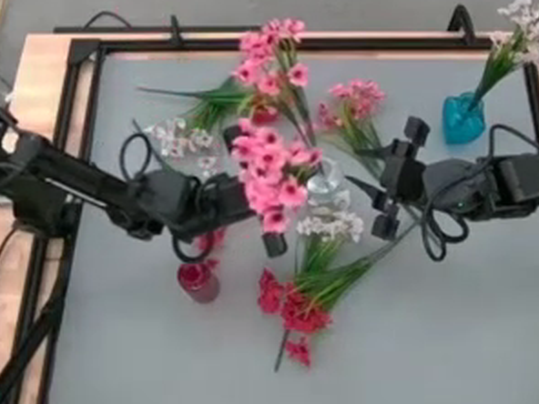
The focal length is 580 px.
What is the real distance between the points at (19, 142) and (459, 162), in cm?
53.4
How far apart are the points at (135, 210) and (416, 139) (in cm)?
40.2
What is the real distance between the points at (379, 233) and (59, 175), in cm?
42.9
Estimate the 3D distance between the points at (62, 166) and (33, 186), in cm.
18.5
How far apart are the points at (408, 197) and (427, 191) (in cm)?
3.7
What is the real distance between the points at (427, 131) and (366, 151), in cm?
9.5
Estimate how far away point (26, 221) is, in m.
0.895
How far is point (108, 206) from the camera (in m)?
0.760
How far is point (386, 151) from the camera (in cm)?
85.5
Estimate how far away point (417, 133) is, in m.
0.837
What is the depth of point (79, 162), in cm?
72.8
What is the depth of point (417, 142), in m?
0.837
